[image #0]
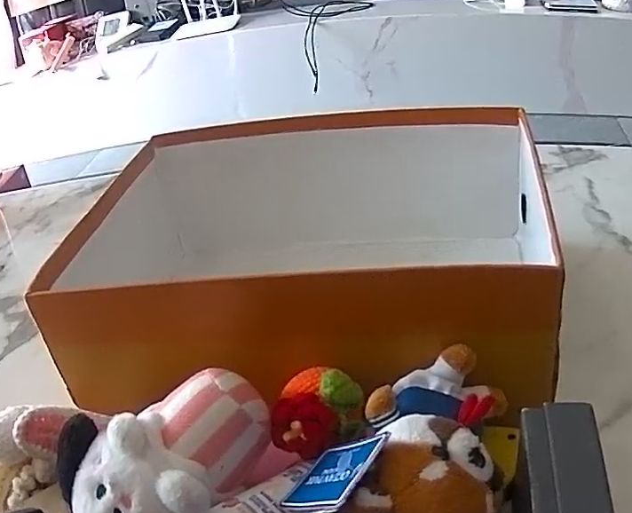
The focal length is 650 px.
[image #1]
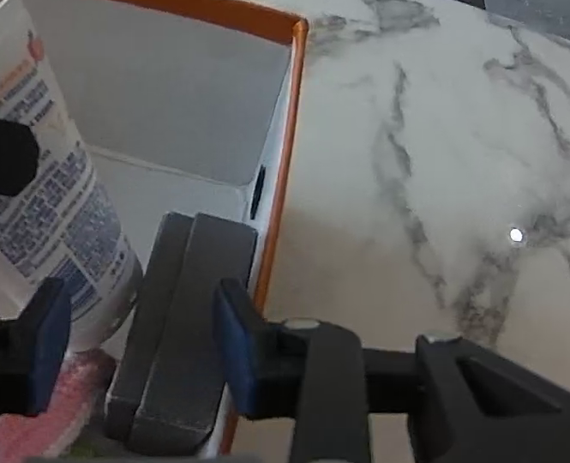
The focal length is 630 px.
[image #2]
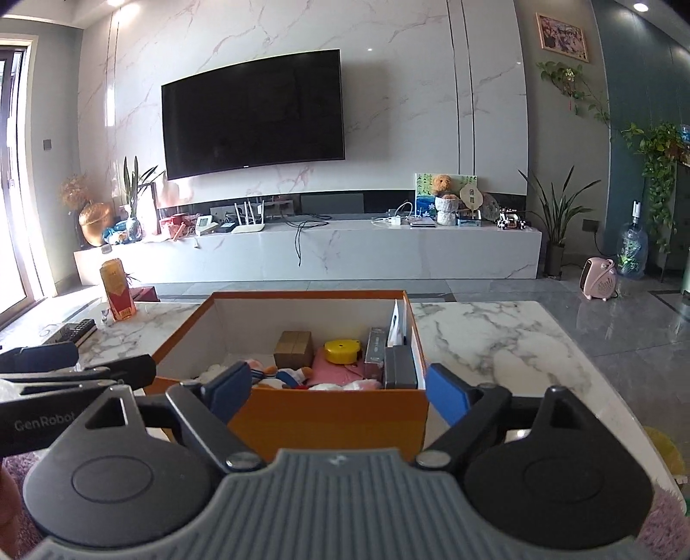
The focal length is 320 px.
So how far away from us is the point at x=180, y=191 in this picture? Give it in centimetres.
201.8
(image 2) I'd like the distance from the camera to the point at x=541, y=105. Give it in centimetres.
158.4
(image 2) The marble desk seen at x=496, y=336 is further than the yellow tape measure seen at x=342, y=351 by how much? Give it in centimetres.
9.3
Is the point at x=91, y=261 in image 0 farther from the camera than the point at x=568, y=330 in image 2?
no
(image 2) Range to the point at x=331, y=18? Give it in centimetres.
147.4
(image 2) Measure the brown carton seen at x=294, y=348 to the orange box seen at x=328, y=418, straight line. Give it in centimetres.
16.7
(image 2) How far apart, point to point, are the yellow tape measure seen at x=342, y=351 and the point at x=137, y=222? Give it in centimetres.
219.1
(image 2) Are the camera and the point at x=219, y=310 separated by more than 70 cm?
no
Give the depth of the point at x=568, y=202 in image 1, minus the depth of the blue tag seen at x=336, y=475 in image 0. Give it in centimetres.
11.1
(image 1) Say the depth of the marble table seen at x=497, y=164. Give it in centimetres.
37.1
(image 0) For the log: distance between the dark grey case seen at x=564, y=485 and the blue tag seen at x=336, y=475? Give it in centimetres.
9.3
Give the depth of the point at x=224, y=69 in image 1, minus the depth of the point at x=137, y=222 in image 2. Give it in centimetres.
-172.1
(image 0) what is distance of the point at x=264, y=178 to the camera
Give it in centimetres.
53.7
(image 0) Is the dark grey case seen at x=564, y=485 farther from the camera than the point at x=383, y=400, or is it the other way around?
point at x=383, y=400
